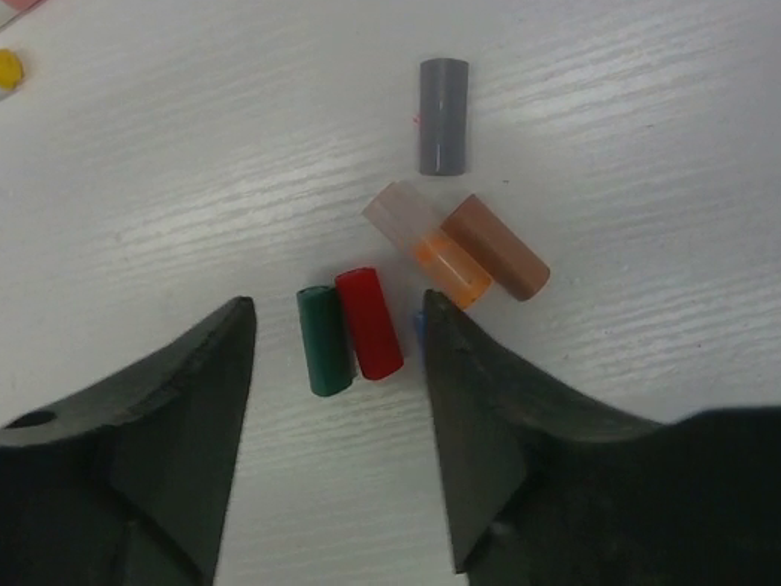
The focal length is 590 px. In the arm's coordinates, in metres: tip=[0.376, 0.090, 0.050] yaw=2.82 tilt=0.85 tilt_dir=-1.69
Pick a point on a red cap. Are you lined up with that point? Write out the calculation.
Red cap: at (358, 287)
Going straight down, the gripper lands at: (352, 298)
Gap right in the picture ≈ 0.001 m
Gap up in the picture ≈ 0.003 m
Picture right, in the arm's axes = (cos(yaw), sin(yaw)) = (cos(2.82), sin(2.82)) = (-0.949, 0.316)
Picture up, in the arm's axes = (-sin(yaw), cos(yaw)) = (-0.316, -0.949)
Move = gap right × picture right + gap up × picture up = 0.001 × (-0.949, 0.316) + 0.003 × (-0.316, -0.949) = (-0.002, -0.003) m
Goal = tip + move = (0.376, 0.090) + (-0.002, -0.003) = (0.374, 0.087) m
Length of the move = √((-0.002)² + (-0.003)²) = 0.004 m
Lined up (within 0.02 m)? 0.004 < 0.02, so yes
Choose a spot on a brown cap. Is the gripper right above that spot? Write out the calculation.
Brown cap: at (473, 227)
Going straight down, the gripper lands at: (352, 298)
Gap right in the picture ≈ 0.033 m
Gap up in the picture ≈ 0.019 m
Picture right, in the arm's axes = (cos(yaw), sin(yaw)) = (cos(2.82), sin(2.82)) = (-0.949, 0.316)
Picture up, in the arm's axes = (-sin(yaw), cos(yaw)) = (-0.316, -0.949)
Move = gap right × picture right + gap up × picture up = 0.033 × (-0.949, 0.316) + 0.019 × (-0.316, -0.949) = (-0.037, -0.008) m
Goal = tip + move = (0.376, 0.090) + (-0.037, -0.008) = (0.339, 0.082) m
Length of the move = √((-0.037)² + (-0.008)²) = 0.038 m
Lined up (within 0.02 m)? 0.038 ≥ 0.02, so no
